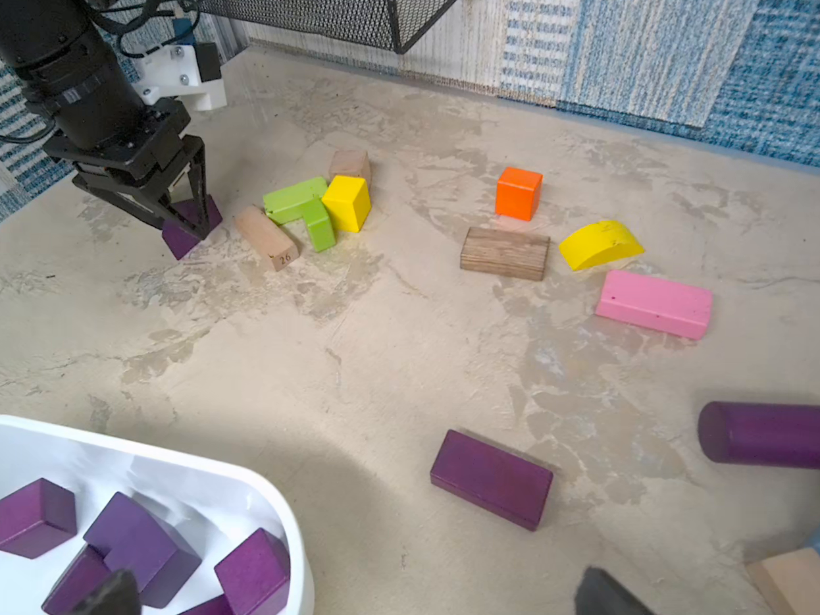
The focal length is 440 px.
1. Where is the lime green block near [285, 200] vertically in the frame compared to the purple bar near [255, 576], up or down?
Up.
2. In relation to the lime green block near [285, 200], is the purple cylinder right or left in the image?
Right.
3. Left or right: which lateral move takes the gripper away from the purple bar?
Right.
